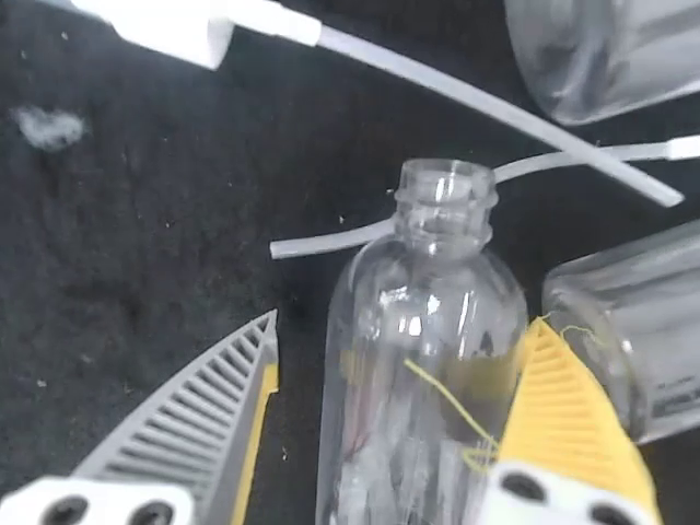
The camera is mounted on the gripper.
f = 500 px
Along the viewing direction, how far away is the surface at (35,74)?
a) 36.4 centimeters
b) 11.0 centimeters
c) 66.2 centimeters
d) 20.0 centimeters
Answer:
b
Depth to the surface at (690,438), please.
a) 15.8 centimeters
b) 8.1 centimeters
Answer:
a
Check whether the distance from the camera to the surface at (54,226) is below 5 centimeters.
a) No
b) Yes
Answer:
a
